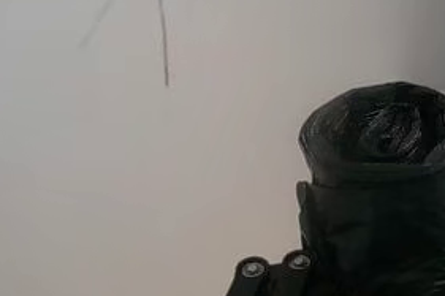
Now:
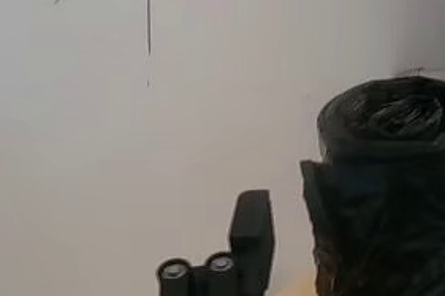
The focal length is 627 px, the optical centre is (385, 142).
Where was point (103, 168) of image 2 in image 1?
[127, 196]
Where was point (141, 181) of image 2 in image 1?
[163, 206]
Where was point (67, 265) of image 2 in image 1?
[97, 288]
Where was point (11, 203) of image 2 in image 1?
[45, 232]
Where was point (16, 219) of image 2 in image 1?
[50, 247]
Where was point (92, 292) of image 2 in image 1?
out of view
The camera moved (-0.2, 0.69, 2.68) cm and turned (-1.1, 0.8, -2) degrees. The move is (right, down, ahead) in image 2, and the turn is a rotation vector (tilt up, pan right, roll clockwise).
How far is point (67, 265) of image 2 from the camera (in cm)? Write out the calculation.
Match in image 1: (97, 288)
Lens distortion: small
Without the rotation = (97, 288) rotated by (1.1, -0.8, 2) degrees = (83, 266)
Shift in x = 83 - 67 = 16 px
Pixels from centre = 83 - 385 = -302 px
Depth = (focal length × move right - pixels from centre × move ahead) / shift = (627 × (-0.2) - (-302) × 2.68) / 16 = (-125.4 - (-809.36)) / 16 = 683.96 / 16 = 42.7 cm
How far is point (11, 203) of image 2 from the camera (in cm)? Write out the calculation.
Match in image 1: (45, 232)
Lens distortion: small
Without the rotation = (45, 232) rotated by (1.1, -0.8, 2) degrees = (32, 208)
Shift in x = 32 - 11 = 21 px
Pixels from centre = 32 - 385 = -353 px
Depth = (focal length × move right - pixels from centre × move ahead) / shift = (627 × (-0.2) - (-353) × 2.68) / 21 = (-125.4 - (-946.04)) / 21 = 820.64 / 21 = 39.1 cm
